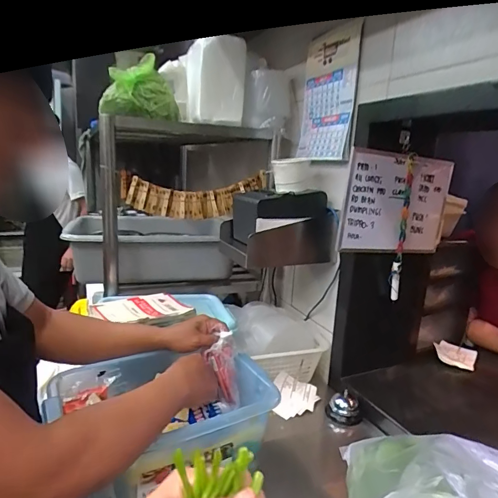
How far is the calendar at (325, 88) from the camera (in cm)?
97.4
